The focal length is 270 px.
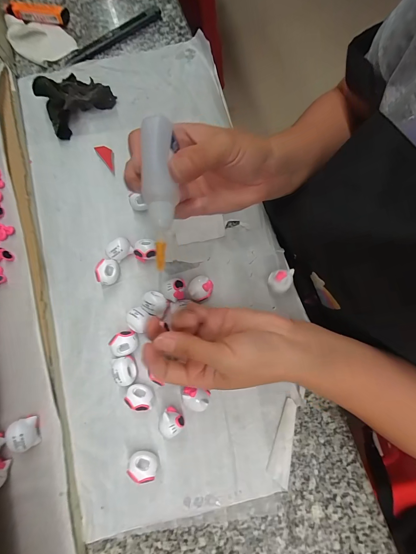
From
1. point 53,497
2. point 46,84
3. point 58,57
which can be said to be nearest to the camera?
point 53,497

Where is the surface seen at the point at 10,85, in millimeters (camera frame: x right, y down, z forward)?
(-235, -229, 317)

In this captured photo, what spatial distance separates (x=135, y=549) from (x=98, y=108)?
1.483ft

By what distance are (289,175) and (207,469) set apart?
0.268 meters

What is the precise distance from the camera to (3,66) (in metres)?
0.313

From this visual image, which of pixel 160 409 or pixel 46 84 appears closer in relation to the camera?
pixel 160 409

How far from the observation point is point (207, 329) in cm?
22.0

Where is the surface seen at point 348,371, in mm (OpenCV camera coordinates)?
(108, 73, 205)

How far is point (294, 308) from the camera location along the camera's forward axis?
267mm

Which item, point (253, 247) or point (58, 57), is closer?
point (253, 247)

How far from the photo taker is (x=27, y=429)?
8.38 inches

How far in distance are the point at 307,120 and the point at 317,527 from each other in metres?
0.372

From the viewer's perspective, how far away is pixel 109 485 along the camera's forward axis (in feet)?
0.751

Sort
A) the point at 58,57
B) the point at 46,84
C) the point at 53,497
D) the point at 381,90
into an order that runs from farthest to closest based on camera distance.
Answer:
the point at 58,57
the point at 46,84
the point at 381,90
the point at 53,497

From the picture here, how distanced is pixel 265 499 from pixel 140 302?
208 millimetres

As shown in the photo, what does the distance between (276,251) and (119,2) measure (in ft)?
1.347

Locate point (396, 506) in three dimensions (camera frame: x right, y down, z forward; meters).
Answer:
(0.316, 0.385, 0.445)

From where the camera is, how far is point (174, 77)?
0.339 m

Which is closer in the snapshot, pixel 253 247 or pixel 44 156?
pixel 253 247

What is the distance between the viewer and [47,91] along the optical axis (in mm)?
301

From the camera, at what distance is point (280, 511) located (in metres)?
0.228

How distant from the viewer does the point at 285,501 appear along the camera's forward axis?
0.752 ft

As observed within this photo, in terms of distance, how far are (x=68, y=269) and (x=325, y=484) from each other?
0.314 m
